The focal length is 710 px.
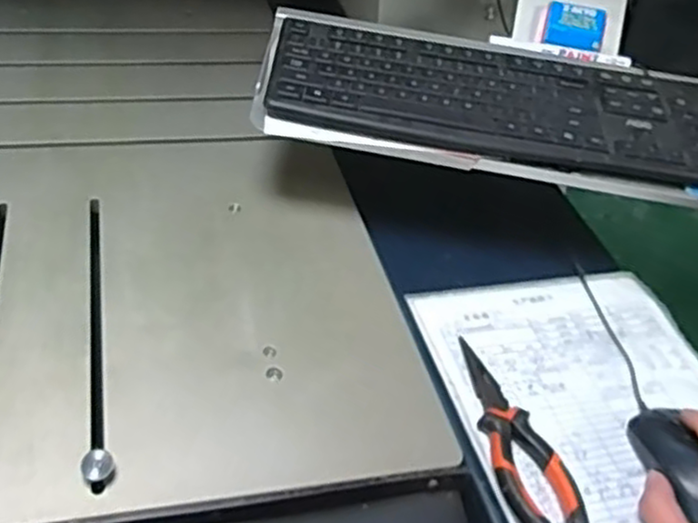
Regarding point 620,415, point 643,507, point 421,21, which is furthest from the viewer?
point 421,21

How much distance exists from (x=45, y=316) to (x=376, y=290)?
261 mm

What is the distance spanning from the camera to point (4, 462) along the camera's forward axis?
443 mm

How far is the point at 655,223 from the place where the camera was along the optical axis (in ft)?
7.40

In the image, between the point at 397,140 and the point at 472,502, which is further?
the point at 397,140

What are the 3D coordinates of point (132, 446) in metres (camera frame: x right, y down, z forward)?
(-0.143, 0.118, 0.466)

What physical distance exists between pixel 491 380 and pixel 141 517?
0.27 m

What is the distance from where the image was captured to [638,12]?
2.24 metres

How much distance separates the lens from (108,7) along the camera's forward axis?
882 mm

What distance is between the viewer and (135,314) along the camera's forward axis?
1.771 feet

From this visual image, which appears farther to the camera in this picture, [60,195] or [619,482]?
[60,195]

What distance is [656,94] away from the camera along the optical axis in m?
0.68

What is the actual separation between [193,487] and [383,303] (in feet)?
0.69

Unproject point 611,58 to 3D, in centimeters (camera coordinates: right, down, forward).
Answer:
(26.2, -21.0, 73.9)

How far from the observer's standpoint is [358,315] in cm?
57.8

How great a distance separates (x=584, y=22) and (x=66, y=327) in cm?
58.1

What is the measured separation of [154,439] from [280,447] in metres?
0.08

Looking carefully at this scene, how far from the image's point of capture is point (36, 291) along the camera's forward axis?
1.764 ft

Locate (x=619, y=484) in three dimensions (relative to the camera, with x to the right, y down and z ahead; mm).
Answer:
(180, 148, 532)

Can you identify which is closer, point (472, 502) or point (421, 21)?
point (472, 502)

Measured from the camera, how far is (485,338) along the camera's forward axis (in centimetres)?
60.2

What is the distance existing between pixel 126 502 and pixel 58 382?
101 millimetres

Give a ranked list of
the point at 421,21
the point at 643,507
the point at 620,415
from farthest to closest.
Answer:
the point at 421,21 → the point at 620,415 → the point at 643,507
